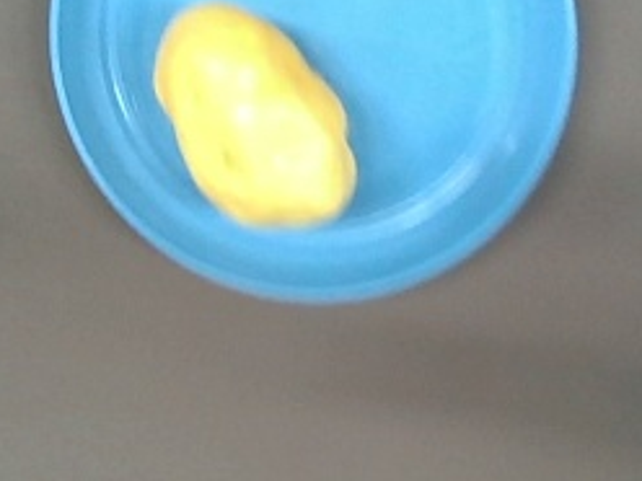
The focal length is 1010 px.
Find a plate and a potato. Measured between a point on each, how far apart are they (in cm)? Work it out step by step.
Plate: at (493, 16), depth ≈ 38.9 cm
Potato: at (254, 117), depth ≈ 35.6 cm
Gap across the image ≈ 9.8 cm
Depth gap = 38.9 - 35.6 = 3.3 cm
Total distance = √(gap across the image² + depth gap²) = √(9.8² + 3.3²) = 10.3 cm
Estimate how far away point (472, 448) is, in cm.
44.4
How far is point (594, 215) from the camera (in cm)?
41.6
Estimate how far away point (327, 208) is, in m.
0.373
